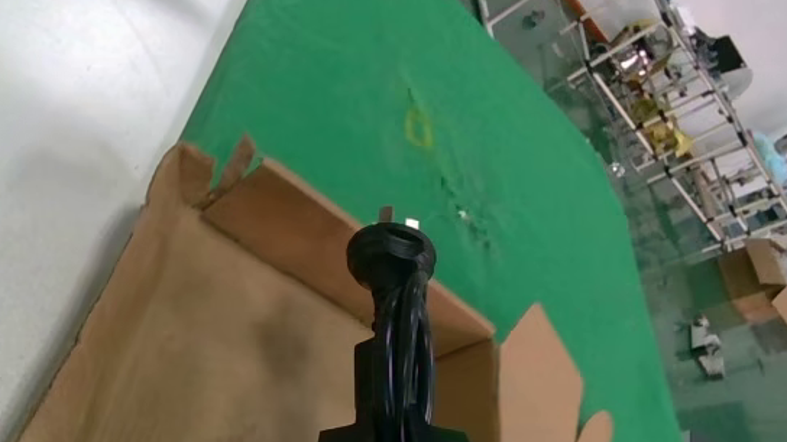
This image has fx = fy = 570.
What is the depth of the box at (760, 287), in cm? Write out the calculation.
Real size ≈ 60.7 cm
Edge pixels: (743, 248), (773, 317)
Size in the image = √((773 − 743)² + (317 − 248)²) = 75 px
Distance = focal length × real size / size in the image = 570 × 60.7 / 75 = 461.3 cm
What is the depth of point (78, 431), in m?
0.191
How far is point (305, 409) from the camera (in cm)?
27.8
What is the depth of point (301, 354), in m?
0.290
